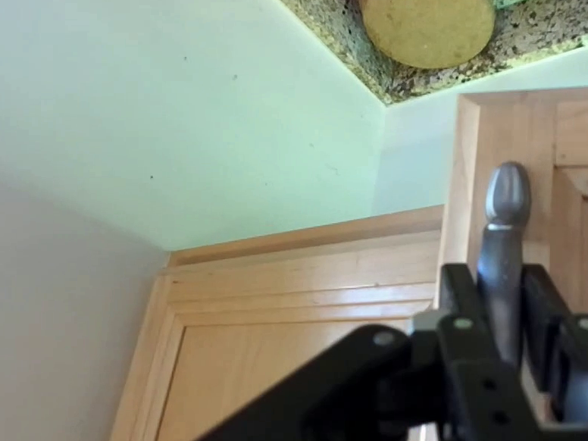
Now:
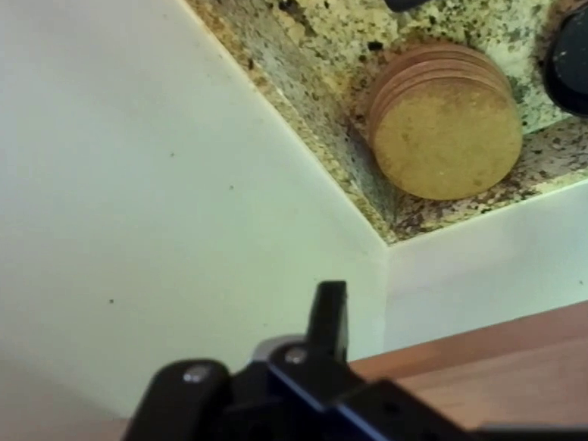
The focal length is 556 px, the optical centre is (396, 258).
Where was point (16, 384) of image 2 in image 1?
[98, 230]
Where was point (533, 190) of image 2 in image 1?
[505, 65]
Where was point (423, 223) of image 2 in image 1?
[413, 89]
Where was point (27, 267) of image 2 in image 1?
[93, 157]
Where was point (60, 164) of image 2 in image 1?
[104, 80]
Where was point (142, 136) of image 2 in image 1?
[160, 45]
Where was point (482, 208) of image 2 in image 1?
[462, 78]
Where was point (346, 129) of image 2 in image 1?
[344, 2]
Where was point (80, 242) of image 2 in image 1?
[125, 136]
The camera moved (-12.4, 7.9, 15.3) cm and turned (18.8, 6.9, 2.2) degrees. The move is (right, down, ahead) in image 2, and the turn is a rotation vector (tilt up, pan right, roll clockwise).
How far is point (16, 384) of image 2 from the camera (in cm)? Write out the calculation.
In image 1: (98, 230)
Lens distortion: small
Without the rotation = (98, 230) rotated by (-18.8, -6.9, -2.2) degrees = (-8, 437)
Parallax in y = 437 − 384 = 53 px
Pixels from centre = 437 − 258 = 179 px
Depth = (focal length × move down − pixels from centre × move ahead) ÷ parallax = (556 × 7.9 − 179 × 15.3) ÷ 53 = (4392.4 − 2738.7) ÷ 53 = 1653.7 ÷ 53 = 31.2 cm
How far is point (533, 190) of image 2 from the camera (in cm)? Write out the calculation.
In image 1: (505, 65)
Lens distortion: small
Without the rotation = (505, 65) rotated by (-18.8, -6.9, -2.2) degrees = (429, 254)
Parallax in x = 429 − 533 = -104 px
Pixels from centre = 429 − 396 = 33 px
Depth = (focal length × move right − pixels from centre × move ahead) ÷ parallax = (556 × (-12.4) − 33 × 15.3) ÷ (-104) = (-6894.4 − 504.9) ÷ (-104) = -7399.3 ÷ (-104) = 71.1 cm
